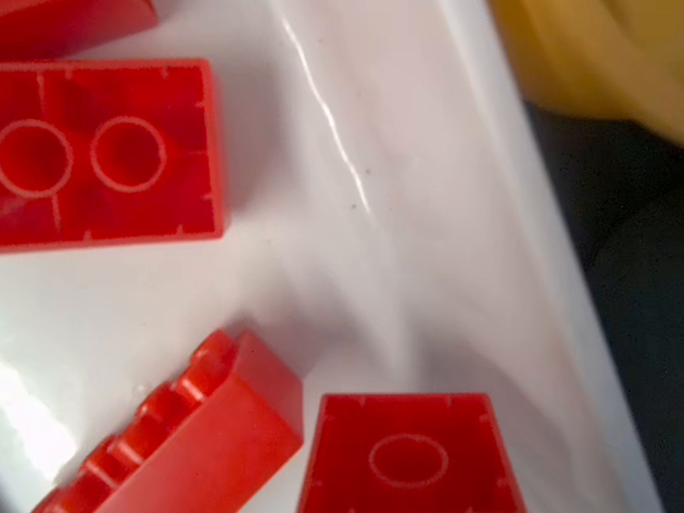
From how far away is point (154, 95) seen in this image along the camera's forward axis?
0.104 meters

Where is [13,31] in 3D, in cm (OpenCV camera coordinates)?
(-5.7, -3.7, 9.9)

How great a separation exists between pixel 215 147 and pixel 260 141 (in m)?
0.026

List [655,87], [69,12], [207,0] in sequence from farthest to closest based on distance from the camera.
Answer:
[207,0], [69,12], [655,87]

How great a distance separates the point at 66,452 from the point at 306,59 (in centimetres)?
10.3

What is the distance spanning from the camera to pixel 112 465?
0.367 feet

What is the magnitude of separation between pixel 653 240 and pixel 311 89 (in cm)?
8.9

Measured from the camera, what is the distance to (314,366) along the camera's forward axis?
5.41 inches

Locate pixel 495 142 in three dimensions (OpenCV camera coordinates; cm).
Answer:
(2.2, -1.5, 7.3)

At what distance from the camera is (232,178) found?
128 mm

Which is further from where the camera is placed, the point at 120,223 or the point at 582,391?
the point at 120,223

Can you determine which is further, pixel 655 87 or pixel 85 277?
pixel 85 277

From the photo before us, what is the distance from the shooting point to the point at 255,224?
131mm

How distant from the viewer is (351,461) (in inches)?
3.21

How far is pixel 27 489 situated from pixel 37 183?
0.073m

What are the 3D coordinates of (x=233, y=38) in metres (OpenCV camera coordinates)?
(-0.024, -0.046, 0.123)

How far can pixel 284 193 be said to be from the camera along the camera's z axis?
13.0cm

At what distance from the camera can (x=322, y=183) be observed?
13.1 cm

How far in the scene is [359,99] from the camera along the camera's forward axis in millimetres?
116

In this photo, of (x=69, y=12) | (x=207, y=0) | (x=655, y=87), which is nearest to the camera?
(x=655, y=87)

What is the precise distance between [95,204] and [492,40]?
0.077 meters

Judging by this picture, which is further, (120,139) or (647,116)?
(120,139)
